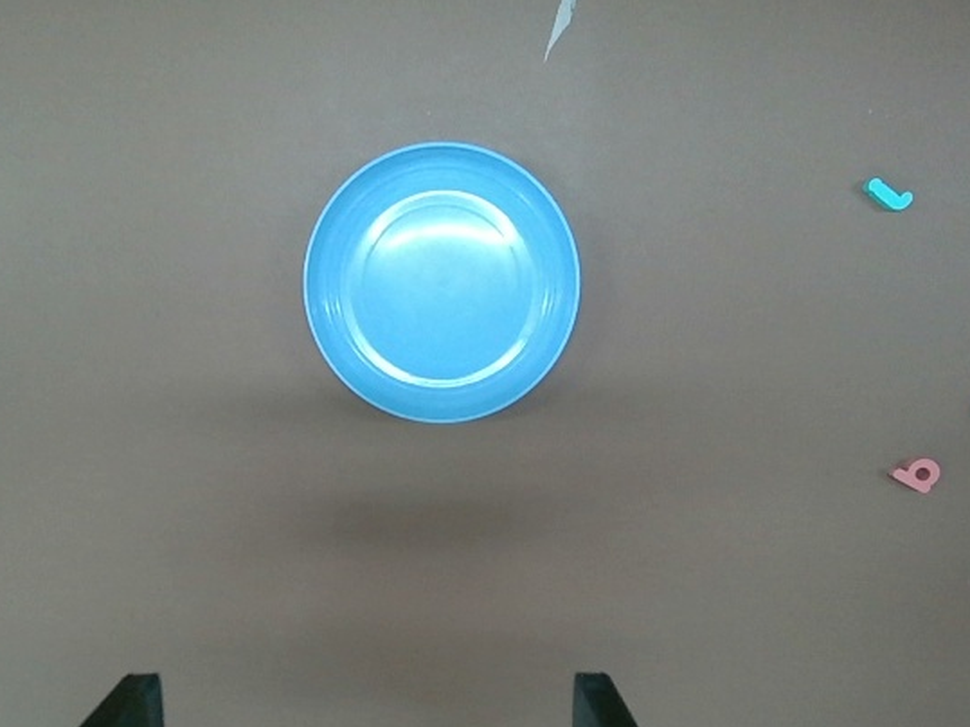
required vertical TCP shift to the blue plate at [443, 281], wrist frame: Up 13.7 centimetres
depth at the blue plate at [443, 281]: 51.6 centimetres
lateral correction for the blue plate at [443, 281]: Right
